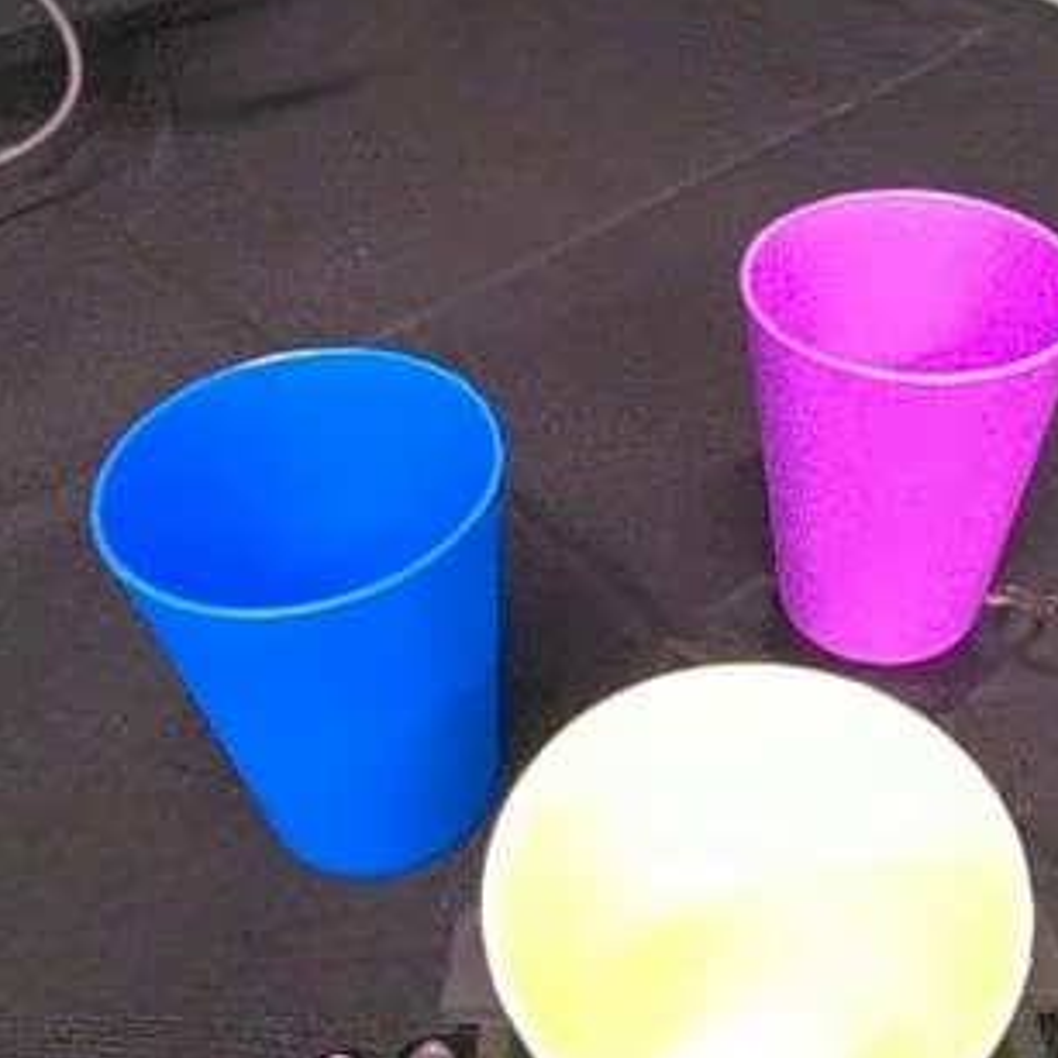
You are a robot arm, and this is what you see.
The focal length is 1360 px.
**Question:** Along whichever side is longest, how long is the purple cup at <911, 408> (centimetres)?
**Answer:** 9.3

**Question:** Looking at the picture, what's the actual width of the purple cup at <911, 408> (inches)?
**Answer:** 2.1

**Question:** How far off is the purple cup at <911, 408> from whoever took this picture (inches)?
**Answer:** 9.0

